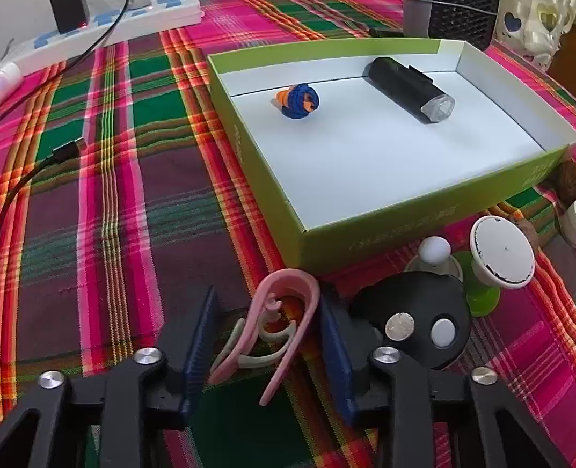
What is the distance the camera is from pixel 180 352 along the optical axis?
81 millimetres

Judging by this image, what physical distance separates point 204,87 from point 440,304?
0.683 feet

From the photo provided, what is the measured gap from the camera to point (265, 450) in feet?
0.320

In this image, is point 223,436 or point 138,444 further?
point 223,436

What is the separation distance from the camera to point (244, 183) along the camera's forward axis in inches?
6.53

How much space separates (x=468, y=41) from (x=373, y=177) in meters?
0.239

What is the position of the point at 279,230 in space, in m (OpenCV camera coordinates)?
(-0.003, -0.001, 0.132)

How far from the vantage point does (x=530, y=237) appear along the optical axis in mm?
122

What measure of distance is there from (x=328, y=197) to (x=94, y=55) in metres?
0.299

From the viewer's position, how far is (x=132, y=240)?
142mm

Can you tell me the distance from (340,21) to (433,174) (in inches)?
10.50

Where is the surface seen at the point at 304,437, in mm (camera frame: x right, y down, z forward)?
(7, 72, 101)

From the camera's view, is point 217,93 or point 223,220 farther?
point 217,93

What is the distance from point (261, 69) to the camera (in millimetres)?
201

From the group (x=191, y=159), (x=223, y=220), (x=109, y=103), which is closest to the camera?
(x=223, y=220)

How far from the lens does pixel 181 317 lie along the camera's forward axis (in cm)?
9.6

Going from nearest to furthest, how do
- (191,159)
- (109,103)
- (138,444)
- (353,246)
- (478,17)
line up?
(138,444) → (353,246) → (191,159) → (109,103) → (478,17)

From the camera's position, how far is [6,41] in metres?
0.316

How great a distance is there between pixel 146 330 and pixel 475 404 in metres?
0.115

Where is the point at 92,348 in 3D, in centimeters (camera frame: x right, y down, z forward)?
(-7.8, 4.8, 11.2)

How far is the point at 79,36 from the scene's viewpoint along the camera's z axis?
259 millimetres

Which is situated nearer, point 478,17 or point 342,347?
point 342,347

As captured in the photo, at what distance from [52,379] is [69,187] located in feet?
0.440
